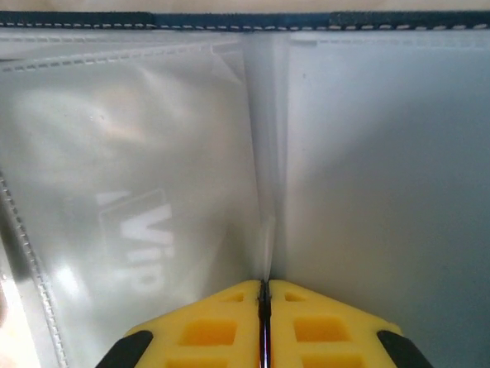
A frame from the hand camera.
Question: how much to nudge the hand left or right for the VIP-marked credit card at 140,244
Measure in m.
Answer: left 0.042 m

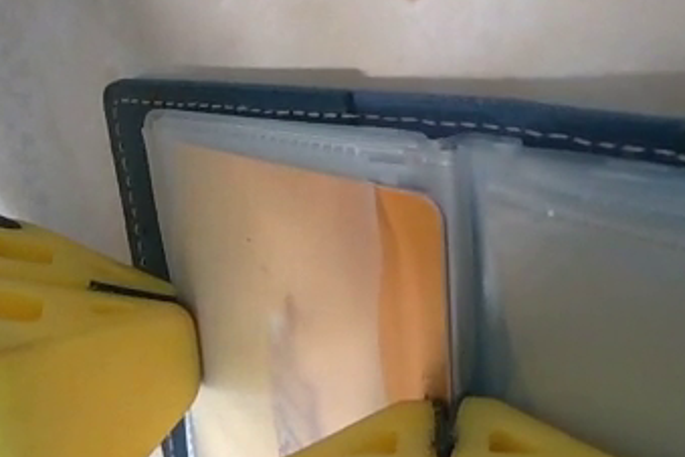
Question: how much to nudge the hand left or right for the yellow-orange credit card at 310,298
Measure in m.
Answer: left 0.018 m

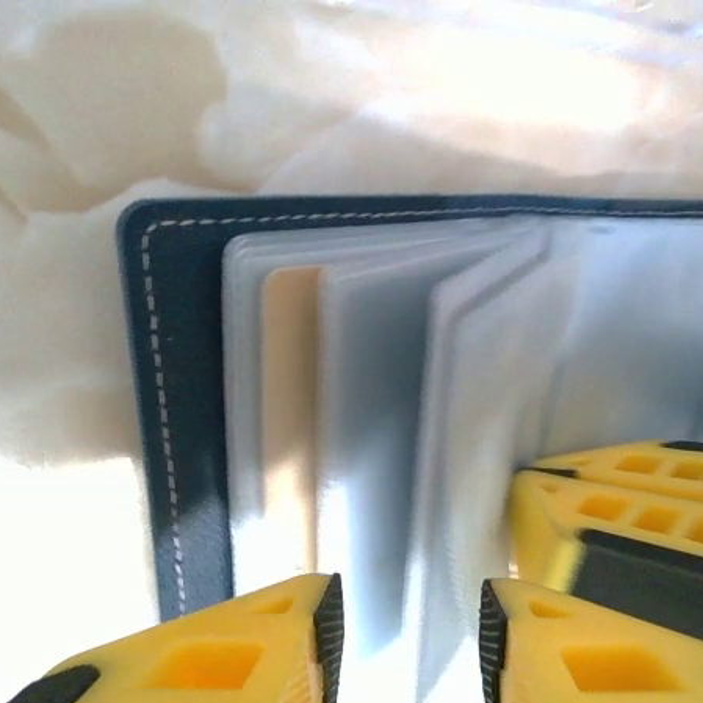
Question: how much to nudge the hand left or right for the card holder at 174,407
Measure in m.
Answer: left 0.041 m

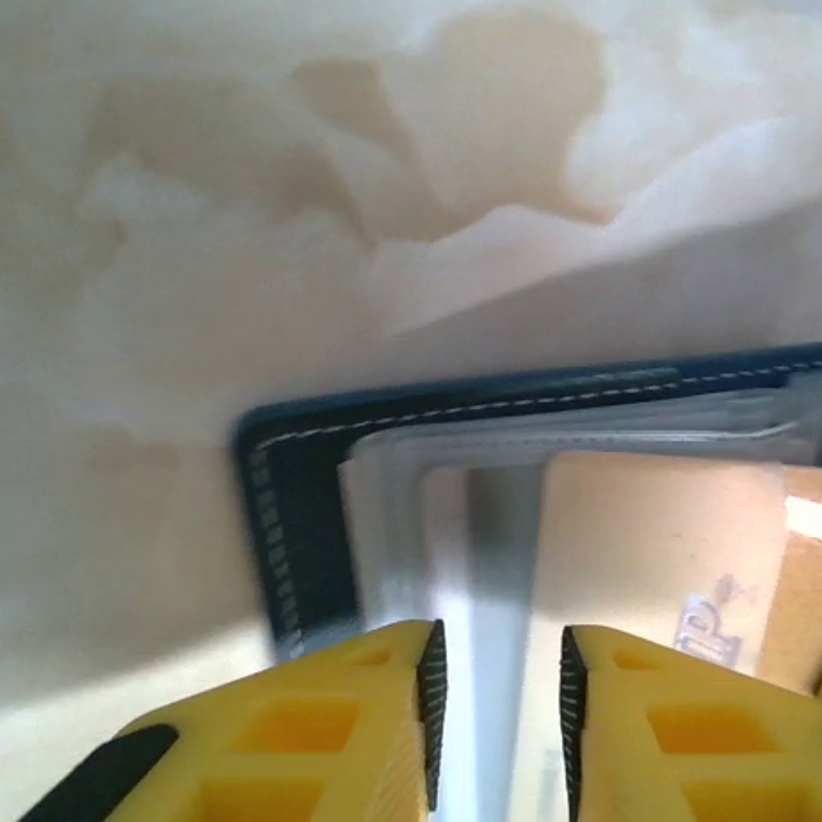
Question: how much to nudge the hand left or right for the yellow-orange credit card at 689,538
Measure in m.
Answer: right 0.025 m

